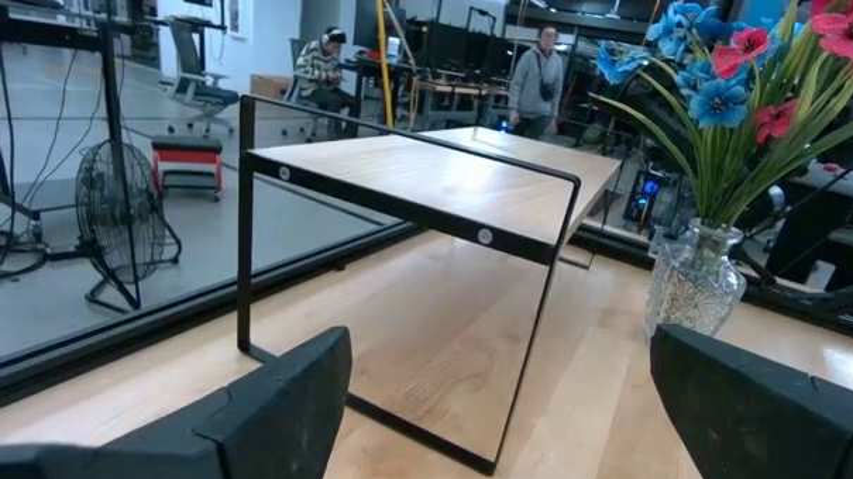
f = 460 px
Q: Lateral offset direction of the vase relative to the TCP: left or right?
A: right
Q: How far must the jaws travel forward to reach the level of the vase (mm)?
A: 276 millimetres
